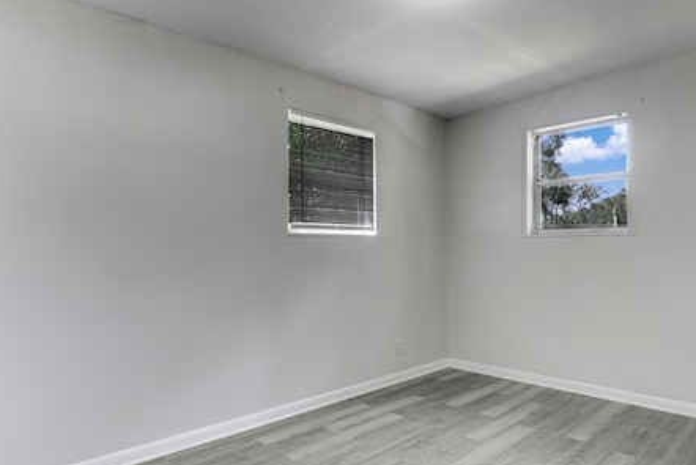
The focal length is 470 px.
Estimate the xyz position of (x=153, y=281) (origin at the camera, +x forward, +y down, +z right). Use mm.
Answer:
(2855, 293, -1151)

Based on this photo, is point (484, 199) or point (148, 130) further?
point (484, 199)

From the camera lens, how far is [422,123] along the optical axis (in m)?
4.66

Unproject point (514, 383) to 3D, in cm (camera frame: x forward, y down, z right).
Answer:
(410, 135, 149)

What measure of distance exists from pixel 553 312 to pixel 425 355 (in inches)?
50.6

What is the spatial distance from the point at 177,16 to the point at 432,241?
2.94 meters

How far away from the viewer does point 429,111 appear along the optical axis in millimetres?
4661

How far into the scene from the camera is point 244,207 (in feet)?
10.7

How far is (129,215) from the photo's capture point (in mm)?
2787

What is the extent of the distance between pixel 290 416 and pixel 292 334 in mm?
587

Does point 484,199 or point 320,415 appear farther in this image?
point 484,199

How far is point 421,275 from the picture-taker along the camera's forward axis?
4562 millimetres

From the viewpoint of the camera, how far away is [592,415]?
3.26 metres

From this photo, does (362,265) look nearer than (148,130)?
No

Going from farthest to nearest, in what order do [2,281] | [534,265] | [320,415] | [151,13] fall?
[534,265], [320,415], [151,13], [2,281]

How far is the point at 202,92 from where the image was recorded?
3124 mm

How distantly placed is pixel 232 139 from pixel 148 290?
3.70 feet

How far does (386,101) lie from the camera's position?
4.32m

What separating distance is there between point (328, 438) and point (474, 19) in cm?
276

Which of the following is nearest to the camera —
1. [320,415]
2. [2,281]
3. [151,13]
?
[2,281]

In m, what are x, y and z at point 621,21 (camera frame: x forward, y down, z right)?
(2.82, -1.28, 1.67)

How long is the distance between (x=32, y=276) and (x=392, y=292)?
2734 millimetres

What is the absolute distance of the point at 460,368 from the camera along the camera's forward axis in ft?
15.3
